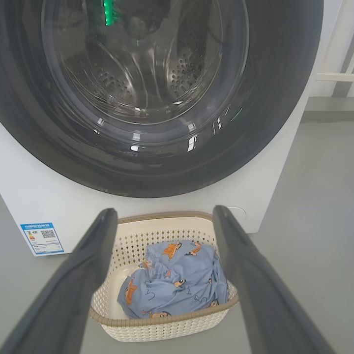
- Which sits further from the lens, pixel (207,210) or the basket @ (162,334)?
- pixel (207,210)
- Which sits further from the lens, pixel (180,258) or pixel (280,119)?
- pixel (180,258)
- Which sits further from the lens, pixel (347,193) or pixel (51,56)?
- pixel (347,193)
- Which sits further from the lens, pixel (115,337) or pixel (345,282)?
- pixel (345,282)
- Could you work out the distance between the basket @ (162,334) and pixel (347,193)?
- ~751 mm
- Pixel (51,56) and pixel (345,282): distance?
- ~727 mm
